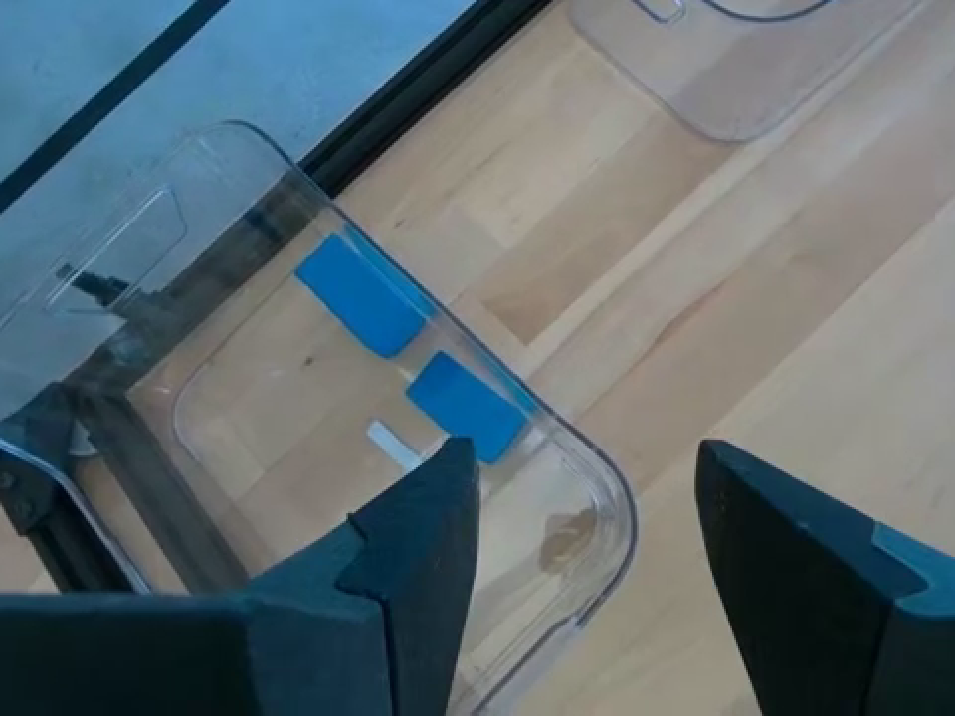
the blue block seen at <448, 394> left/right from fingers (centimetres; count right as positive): -5
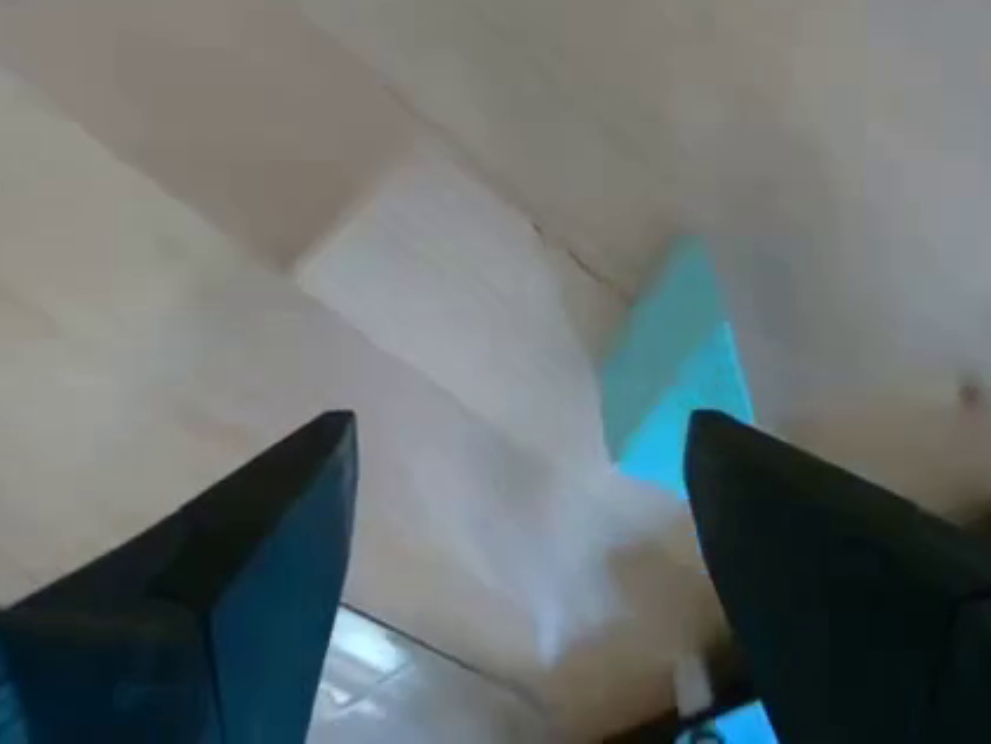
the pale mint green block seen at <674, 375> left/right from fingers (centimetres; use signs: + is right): +4
